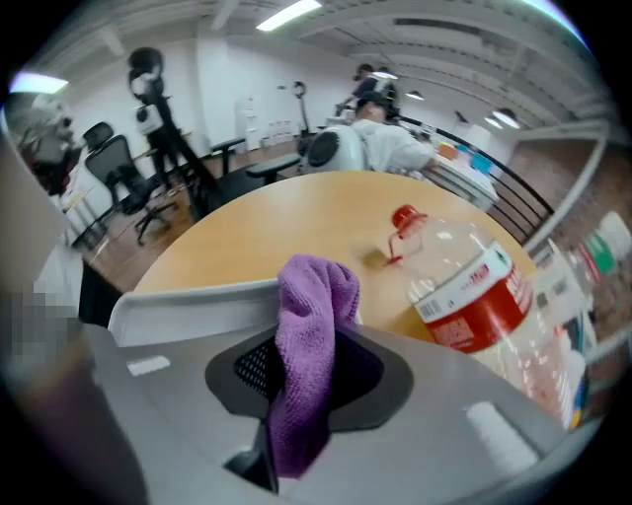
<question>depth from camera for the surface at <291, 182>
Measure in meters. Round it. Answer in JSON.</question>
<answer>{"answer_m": 0.30}</answer>
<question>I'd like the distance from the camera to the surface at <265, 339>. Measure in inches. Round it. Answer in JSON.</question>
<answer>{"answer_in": 3}</answer>
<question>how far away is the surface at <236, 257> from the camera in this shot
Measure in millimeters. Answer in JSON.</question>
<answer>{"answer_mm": 177}</answer>
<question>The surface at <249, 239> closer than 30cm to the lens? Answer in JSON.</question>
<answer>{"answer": true}</answer>
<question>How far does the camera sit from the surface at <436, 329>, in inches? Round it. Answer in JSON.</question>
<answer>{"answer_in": 4}</answer>
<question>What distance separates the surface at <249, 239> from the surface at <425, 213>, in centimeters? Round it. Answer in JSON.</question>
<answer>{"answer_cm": 33}</answer>
